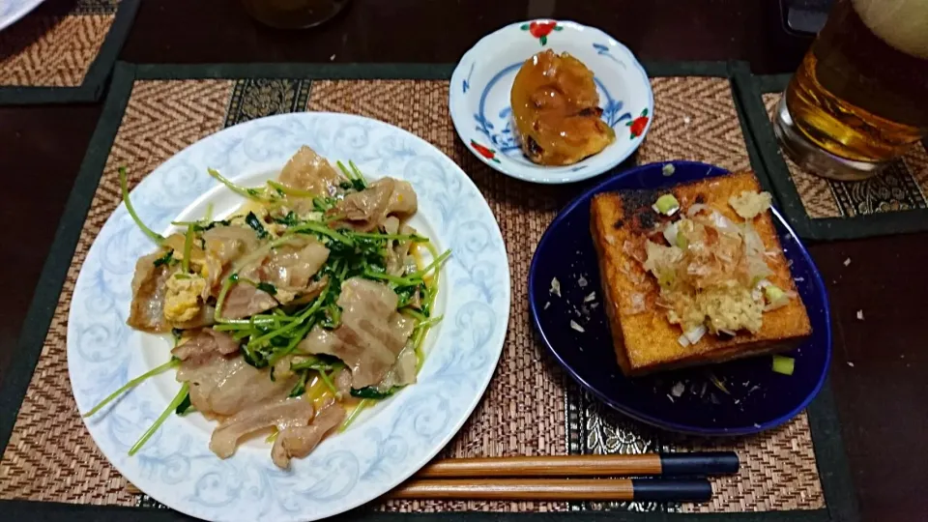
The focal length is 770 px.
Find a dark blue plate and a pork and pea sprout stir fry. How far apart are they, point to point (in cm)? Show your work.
Dark blue plate: pixel (685, 388), depth ≈ 40.2 cm
Pork and pea sprout stir fry: pixel (290, 306), depth ≈ 42.4 cm
Difference across the image ≈ 21.5 cm
Depth difference = 42.4 - 40.2 = 2.2 cm
Total distance = sqrt(difference across the image^2 + depth difference^2) = sqrt(21.5^2 + 2.2^2) = 21.6 cm
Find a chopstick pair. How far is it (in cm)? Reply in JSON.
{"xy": [571, 489], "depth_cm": 38.7}
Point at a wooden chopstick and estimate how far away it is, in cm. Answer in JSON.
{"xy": [559, 490], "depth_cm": 38.7}
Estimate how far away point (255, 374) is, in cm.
41.3
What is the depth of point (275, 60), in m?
0.55
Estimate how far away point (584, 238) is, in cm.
44.3
